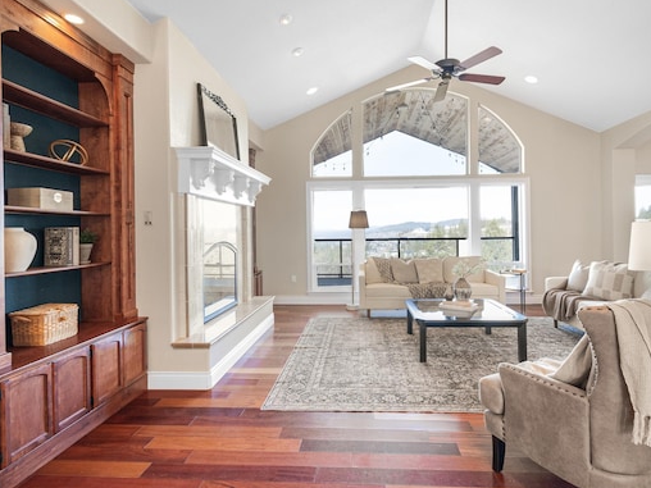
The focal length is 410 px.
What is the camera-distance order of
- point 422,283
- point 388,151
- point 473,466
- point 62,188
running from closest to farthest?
1. point 473,466
2. point 62,188
3. point 422,283
4. point 388,151

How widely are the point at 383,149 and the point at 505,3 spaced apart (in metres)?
3.01

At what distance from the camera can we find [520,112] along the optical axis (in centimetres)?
671

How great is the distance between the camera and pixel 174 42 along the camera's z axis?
3364 millimetres

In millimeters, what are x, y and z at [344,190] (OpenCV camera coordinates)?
(333, -931, 7051)

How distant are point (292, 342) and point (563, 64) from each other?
482cm

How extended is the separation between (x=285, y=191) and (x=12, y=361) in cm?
513

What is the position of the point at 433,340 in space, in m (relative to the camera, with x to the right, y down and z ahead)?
(1.20, 1.06, 4.48)

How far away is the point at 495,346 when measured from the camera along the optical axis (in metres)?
4.17

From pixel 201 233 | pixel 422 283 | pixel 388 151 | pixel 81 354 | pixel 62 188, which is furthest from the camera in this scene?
pixel 388 151

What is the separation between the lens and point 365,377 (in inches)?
135

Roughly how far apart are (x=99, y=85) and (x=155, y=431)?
8.19 ft

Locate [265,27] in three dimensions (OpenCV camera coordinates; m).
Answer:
(-0.55, -2.04, 3.86)

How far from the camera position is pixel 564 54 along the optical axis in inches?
189

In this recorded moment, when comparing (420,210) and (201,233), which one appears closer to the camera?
(201,233)

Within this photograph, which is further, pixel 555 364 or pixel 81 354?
pixel 81 354

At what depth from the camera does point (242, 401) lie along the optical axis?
304 centimetres

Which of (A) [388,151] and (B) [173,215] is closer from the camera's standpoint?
(B) [173,215]

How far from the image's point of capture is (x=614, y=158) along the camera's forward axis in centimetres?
617

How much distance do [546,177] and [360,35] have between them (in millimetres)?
4029

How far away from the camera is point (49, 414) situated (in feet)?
7.62

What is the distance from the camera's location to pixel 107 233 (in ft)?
10.4

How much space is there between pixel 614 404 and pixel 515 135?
6185mm
